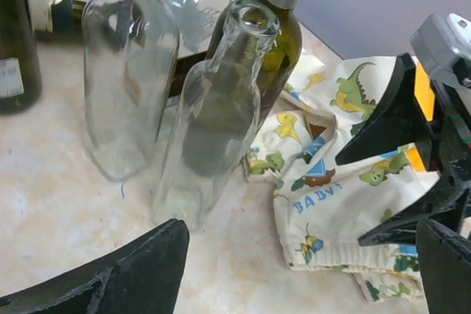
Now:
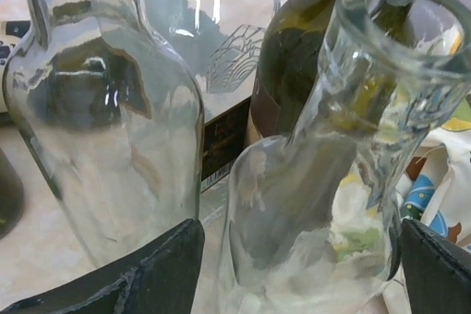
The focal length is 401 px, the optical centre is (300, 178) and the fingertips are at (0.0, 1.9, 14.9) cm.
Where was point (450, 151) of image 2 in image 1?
[338, 122]
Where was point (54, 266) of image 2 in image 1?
[55, 138]
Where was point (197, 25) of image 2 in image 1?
[184, 1]
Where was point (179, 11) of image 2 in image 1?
out of view
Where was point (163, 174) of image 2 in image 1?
[143, 88]
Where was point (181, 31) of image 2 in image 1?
[175, 3]
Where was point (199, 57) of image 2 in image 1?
[182, 19]
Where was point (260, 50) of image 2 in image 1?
[216, 23]
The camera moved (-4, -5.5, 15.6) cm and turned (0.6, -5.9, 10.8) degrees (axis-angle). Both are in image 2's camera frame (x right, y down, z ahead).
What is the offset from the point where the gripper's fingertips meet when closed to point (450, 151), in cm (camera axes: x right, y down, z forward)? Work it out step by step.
Same point in image 1: (338, 122)
Lens distortion: small
With the camera's turn undone = (338, 122) rotated by (-0.6, 5.9, -10.8) degrees = (369, 115)
Shift in x = 369 - 450 = -81 px
Pixels from centre = 369 - 300 = 69 px
Depth = (focal length * move right - pixels from centre * move ahead) / shift = (401 * (-4) - 69 * 15.6) / (-81) = (-1604 - 1076.4) / (-81) = -2680.4 / (-81) = 33.1 cm
Right of the camera = (x - centre x) * depth / focal length = (450 - 300) * 33.1 / 401 = 12.4 cm
Down from the camera = (y - centre y) * depth / focal length = (151 - 178) * 33.1 / 401 = -2.2 cm
Offset = (right, down, depth) - fingertips = (12.4, -2.2, 33.1) - (0.0, 1.9, 14.9) = (12.4, -4.1, 18.2) cm
Between the fingers? no
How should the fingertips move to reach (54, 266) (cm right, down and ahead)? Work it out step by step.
Same point in image 1: (55, 138)
Lens distortion: small
With the camera's turn undone = (55, 138) rotated by (-0.6, 5.9, -10.8) degrees = (106, 185)
Shift in y = 185 - 266 = -81 px
Pixels from centre = 185 - 178 = 7 px
Depth = (focal length * move down - pixels from centre * move ahead) / shift = (401 * (-5.5) - 7 * 15.6) / (-81) = (-2205.5 - 109.2) / (-81) = -2314.7 / (-81) = 28.6 cm
Right of the camera ≈ -17.8 cm
Down from the camera ≈ 6.4 cm
Offset = (right, down, depth) - fingertips = (-17.8, 6.4, 28.6) - (0.0, 1.9, 14.9) = (-17.8, 4.5, 13.7) cm
Between the fingers? no
